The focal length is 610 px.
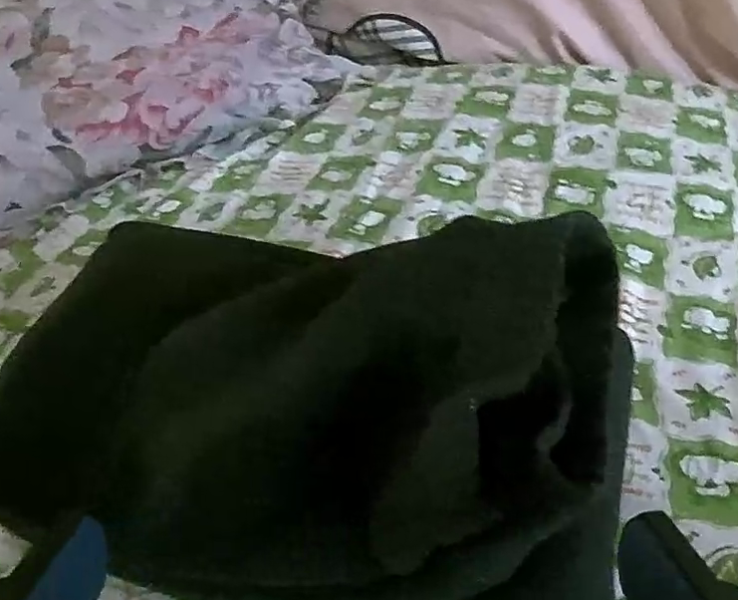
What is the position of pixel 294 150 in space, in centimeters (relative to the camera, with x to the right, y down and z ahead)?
(-5.6, -11.4, 45.5)

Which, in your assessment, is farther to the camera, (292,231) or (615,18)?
(615,18)

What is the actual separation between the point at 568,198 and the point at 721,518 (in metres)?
0.222

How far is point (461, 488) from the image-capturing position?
0.481 feet

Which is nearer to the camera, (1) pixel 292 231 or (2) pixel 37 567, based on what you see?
(2) pixel 37 567

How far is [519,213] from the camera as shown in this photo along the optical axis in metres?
0.354

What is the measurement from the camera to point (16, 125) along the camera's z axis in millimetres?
429

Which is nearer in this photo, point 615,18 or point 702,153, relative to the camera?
point 702,153

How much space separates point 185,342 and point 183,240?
74 mm

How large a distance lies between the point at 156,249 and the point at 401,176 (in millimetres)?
185

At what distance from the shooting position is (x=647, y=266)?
12.08 inches

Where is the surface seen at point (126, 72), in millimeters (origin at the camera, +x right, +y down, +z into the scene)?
(-199, -191, 456)

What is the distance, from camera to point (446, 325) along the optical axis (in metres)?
0.170

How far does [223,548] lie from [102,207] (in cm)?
36.7

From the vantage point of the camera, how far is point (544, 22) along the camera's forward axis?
1.502ft

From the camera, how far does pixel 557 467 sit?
0.472 feet

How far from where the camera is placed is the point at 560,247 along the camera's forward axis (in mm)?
168
